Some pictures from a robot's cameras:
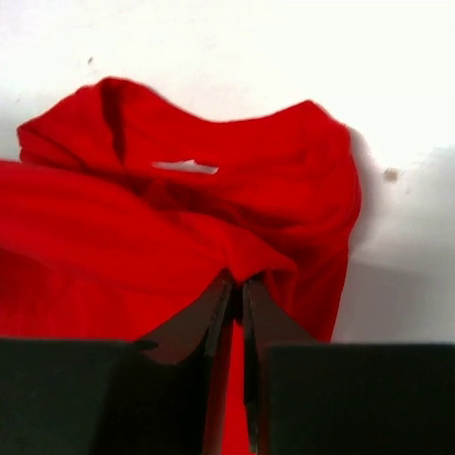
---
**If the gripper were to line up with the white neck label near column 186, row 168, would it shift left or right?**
Left!

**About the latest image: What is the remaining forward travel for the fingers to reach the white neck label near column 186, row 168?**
Estimated 9 cm.

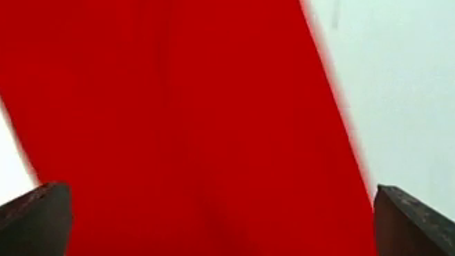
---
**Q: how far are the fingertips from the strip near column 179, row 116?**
21 cm in a straight line.

